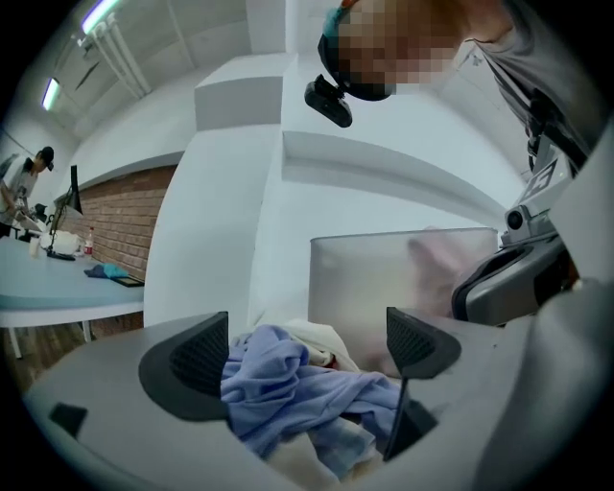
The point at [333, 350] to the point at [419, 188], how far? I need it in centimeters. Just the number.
92.4
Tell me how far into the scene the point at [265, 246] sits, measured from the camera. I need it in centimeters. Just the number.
46.3
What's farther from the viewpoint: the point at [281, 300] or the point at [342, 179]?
point at [342, 179]
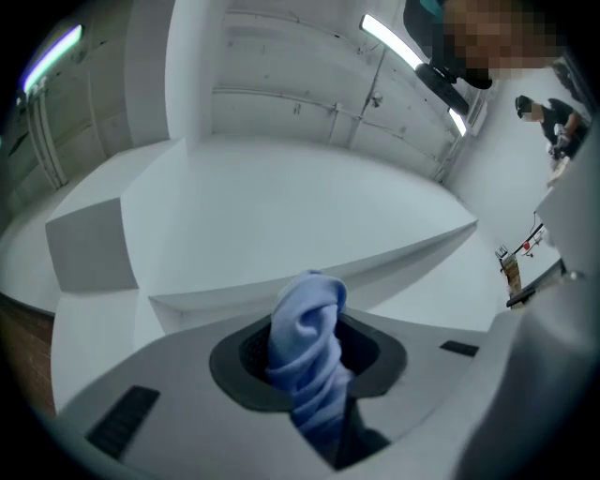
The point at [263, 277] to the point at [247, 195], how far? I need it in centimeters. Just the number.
34.3
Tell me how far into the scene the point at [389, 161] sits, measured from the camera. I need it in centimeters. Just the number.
206.3
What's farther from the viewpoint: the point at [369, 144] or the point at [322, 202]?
point at [369, 144]
